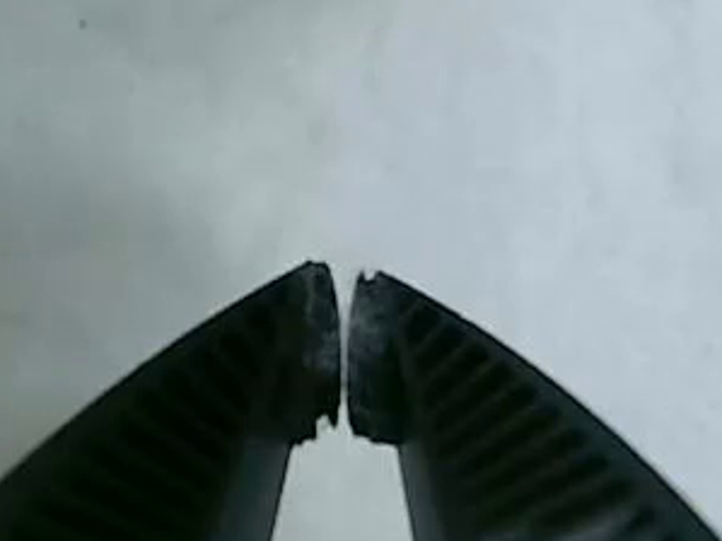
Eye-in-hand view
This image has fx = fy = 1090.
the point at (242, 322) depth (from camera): 121 mm
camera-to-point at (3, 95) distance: 153 mm
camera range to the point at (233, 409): 109 mm
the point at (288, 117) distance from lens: 164 mm
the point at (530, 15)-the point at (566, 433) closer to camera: the point at (566, 433)
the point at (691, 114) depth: 181 mm
